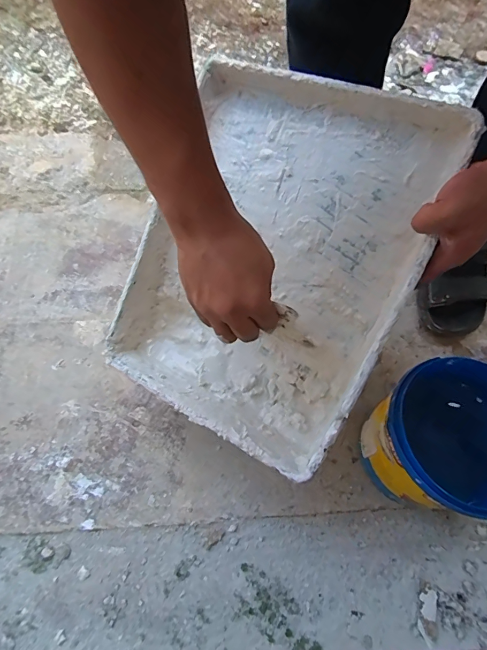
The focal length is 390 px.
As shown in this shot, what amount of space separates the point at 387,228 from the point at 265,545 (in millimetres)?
417

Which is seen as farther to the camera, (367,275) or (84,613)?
(84,613)

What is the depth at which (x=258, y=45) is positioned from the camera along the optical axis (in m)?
1.118

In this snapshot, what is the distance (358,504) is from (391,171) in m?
0.417

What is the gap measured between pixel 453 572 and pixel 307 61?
2.190ft

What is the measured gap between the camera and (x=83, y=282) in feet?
2.173

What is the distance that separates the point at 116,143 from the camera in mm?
953

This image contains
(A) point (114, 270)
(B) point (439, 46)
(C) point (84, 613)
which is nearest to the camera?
(C) point (84, 613)

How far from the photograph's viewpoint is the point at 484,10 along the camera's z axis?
1.228 m

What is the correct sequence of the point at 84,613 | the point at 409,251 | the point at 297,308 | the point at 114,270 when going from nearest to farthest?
1. the point at 409,251
2. the point at 297,308
3. the point at 84,613
4. the point at 114,270

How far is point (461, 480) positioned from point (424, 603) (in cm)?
17.8

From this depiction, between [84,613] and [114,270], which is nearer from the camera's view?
[84,613]

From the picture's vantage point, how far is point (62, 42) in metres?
1.095

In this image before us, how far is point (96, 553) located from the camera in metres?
0.509

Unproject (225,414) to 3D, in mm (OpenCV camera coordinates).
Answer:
(-19, 92, 407)

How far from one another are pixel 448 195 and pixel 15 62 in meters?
1.239

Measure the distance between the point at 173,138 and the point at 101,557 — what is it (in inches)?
20.00

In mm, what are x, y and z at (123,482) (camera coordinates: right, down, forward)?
(-163, 215, 538)

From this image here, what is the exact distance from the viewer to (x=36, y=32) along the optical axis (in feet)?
3.629

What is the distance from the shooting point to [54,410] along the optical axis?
57.9 centimetres

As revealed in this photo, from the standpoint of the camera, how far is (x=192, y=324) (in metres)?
0.488

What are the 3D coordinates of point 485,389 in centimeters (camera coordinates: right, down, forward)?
(27.8, 7.4, 45.0)

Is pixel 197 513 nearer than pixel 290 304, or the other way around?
pixel 290 304
